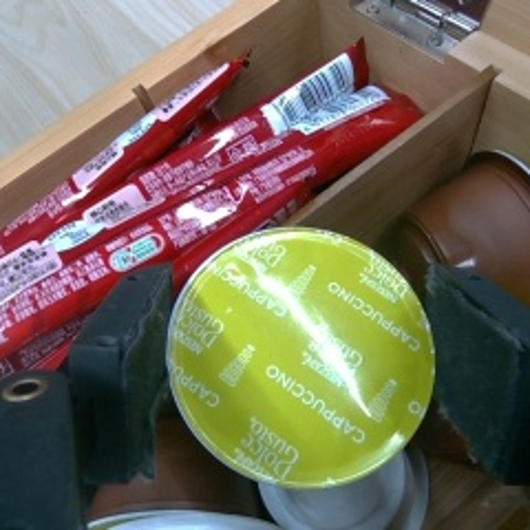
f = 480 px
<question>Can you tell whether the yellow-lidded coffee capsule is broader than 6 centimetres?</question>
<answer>no</answer>
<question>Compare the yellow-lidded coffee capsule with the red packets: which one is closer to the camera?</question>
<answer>the yellow-lidded coffee capsule</answer>
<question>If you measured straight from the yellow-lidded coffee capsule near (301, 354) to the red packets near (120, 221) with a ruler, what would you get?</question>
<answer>6.5 centimetres</answer>
